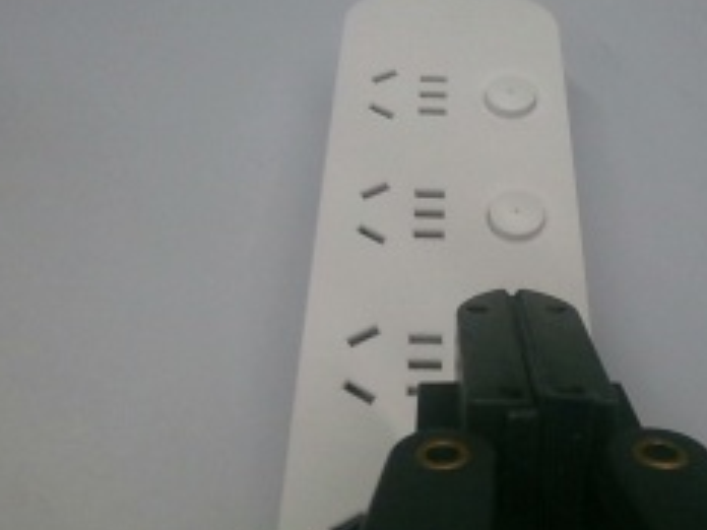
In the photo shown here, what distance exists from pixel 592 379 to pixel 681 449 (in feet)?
0.041

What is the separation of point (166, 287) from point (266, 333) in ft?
0.111

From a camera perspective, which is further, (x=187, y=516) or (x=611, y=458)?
(x=187, y=516)

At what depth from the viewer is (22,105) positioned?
245mm

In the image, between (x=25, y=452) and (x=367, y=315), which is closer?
(x=367, y=315)

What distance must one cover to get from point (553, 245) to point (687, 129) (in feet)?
0.322

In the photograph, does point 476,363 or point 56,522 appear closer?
point 476,363

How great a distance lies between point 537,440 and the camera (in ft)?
0.229

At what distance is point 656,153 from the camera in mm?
215

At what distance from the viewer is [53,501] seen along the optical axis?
0.555 ft

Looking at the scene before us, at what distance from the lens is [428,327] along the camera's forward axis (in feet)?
0.498

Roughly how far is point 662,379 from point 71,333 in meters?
0.165

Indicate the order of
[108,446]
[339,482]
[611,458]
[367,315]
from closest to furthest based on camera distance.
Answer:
[611,458] → [339,482] → [367,315] → [108,446]

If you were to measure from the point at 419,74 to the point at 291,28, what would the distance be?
0.082 meters

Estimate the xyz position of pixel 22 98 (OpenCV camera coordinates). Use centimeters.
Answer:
(-11.2, -5.6, 24.6)

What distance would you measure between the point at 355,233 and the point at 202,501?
7.6 cm

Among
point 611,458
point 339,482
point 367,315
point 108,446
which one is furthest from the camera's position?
point 108,446

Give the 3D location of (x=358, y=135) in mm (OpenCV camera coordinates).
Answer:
(2, -35, 185)

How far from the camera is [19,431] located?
0.180 metres

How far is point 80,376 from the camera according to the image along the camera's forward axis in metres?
0.187

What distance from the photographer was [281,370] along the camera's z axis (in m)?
0.183

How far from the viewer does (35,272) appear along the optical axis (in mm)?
207

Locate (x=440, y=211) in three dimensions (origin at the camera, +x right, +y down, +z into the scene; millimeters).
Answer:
(23, -14, 169)
